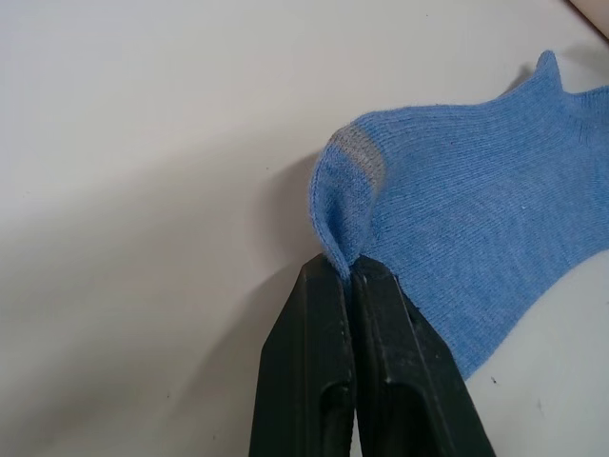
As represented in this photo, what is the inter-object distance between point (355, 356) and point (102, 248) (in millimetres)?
65

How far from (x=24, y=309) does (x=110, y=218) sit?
27 millimetres

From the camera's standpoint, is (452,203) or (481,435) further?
(452,203)

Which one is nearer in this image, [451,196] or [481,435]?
[481,435]

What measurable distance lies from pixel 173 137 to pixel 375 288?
0.243 feet

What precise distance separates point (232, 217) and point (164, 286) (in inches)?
1.01

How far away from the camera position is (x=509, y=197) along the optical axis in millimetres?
139

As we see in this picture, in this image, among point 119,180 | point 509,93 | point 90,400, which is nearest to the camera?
point 90,400

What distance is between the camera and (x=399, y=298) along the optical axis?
0.238ft

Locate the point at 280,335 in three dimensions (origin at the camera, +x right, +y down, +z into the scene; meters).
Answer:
(-0.004, 0.019, 0.066)

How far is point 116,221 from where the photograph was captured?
0.311ft

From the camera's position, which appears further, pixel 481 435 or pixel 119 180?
pixel 119 180

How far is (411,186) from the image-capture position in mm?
114

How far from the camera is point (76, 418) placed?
7.6 cm

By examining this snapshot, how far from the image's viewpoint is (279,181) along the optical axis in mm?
113

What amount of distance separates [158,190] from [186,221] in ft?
0.038

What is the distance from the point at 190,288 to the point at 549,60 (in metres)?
0.193

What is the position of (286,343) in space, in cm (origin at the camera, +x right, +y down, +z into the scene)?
(-0.3, 2.0, 6.4)

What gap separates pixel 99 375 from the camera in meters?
0.080

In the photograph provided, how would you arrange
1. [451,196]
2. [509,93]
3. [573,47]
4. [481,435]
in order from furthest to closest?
[573,47] → [509,93] → [451,196] → [481,435]

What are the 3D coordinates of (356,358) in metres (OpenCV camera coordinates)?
(0.009, 0.024, 0.068)

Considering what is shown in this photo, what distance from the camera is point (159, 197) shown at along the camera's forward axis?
0.101m

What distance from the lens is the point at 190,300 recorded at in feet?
0.305
